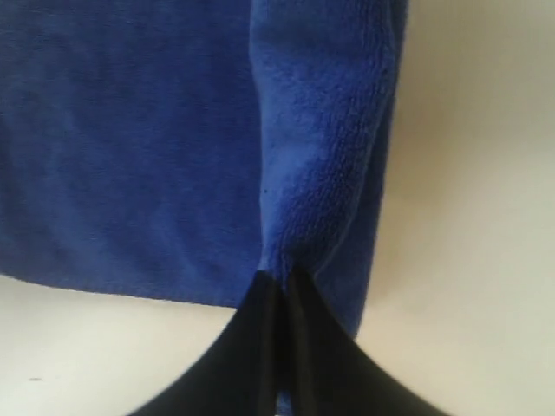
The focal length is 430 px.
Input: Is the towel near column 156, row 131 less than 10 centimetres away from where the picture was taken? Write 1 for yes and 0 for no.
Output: 0
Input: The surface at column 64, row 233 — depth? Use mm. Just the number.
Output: 207
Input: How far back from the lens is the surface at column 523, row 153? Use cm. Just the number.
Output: 17.8
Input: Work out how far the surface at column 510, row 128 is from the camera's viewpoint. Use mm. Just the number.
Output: 178
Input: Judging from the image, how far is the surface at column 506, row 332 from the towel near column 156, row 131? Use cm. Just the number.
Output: 17.7
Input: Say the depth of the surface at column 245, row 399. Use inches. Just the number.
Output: 2.4
